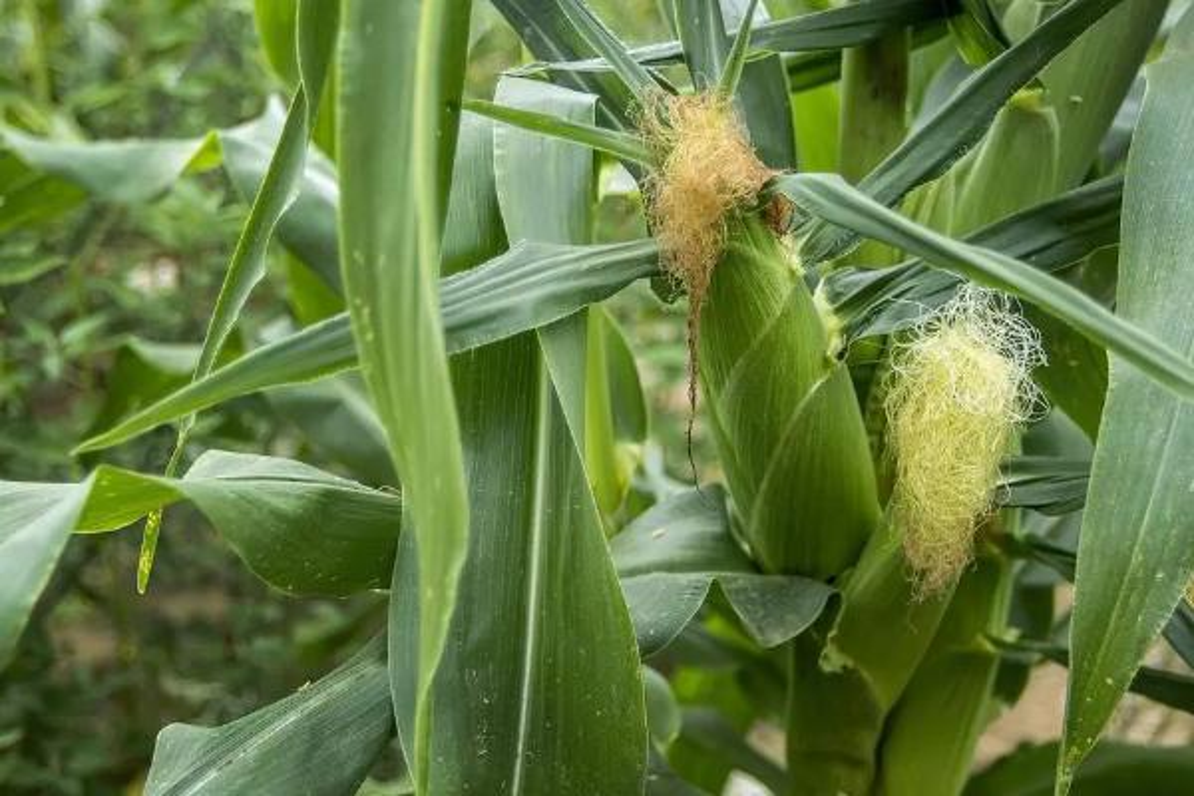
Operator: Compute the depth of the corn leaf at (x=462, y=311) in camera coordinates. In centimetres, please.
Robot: Depth: 88 cm.
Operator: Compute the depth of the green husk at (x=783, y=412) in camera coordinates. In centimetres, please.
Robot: Depth: 101 cm.
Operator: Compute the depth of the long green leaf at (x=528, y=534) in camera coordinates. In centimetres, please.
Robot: Depth: 96 cm.
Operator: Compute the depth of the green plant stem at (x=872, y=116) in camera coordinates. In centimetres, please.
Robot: Depth: 113 cm.
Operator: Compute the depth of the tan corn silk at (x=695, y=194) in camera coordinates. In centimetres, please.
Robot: Depth: 90 cm.
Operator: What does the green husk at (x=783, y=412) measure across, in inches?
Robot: It's about 3 in across.
